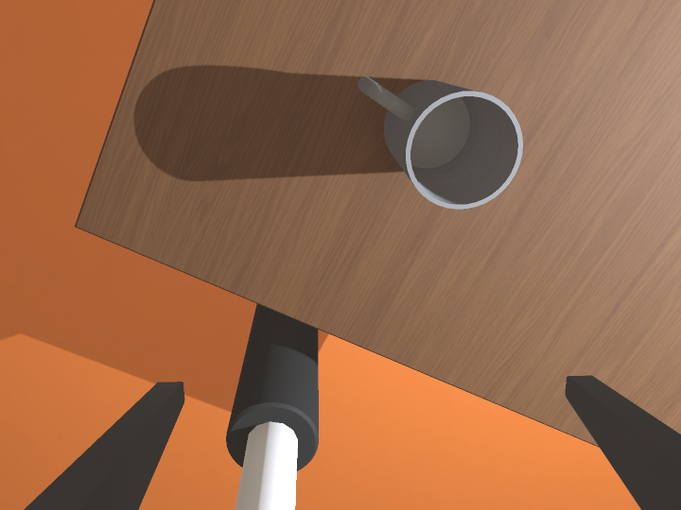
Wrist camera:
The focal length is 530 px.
- farther from camera (the mug at (450, 140) vs pixel (481, 409)): pixel (481, 409)
- pixel (224, 385) depth (m): 1.4
- distant one of pixel (337, 379), pixel (152, 109): pixel (337, 379)
- pixel (519, 473)/pixel (38, 130) farther from lens: pixel (519, 473)
